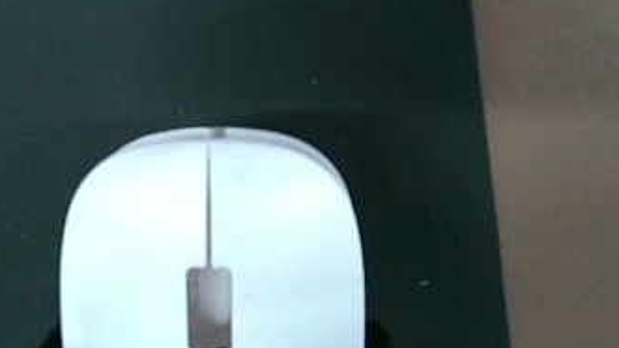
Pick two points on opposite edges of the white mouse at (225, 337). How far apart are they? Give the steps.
Physical size ≈ 5.5 cm
Opposite edges: (62, 337), (363, 337)
Size in the image = 363 - 62 = 301 px
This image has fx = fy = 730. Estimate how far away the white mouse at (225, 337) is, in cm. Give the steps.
Depth = focal length × physical size / size in the image = 730 × 5.5 / 301 = 13.3 cm
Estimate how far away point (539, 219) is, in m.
0.181
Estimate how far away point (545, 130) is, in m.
0.178
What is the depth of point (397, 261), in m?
0.183
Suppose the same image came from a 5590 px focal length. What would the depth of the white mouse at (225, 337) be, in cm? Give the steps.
Depth = focal length × physical size / size in the image = 5590 × 5.5 / 301 = 102.1 cm
